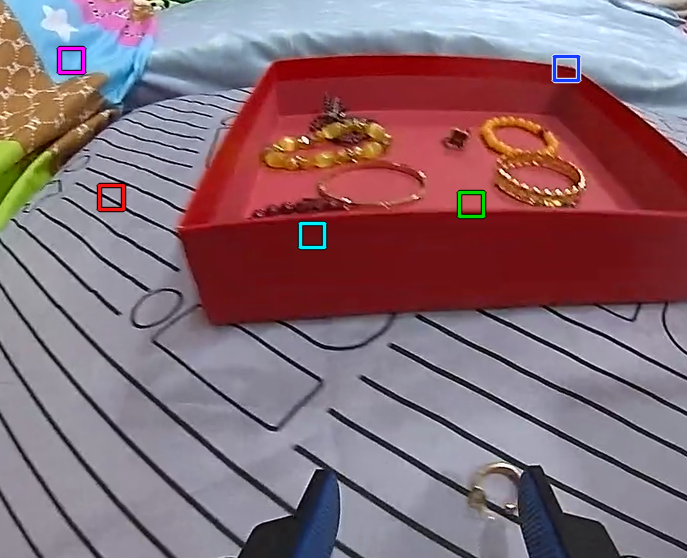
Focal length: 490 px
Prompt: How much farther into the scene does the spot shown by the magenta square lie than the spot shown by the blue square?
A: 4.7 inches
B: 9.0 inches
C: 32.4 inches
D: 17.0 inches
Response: A

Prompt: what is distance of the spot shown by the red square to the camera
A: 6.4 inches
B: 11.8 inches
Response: B

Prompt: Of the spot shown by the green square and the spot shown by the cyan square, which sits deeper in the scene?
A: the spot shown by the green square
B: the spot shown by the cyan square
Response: A

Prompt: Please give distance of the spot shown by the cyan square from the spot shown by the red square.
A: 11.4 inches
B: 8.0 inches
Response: B

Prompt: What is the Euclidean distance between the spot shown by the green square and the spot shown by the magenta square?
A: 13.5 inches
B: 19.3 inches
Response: B

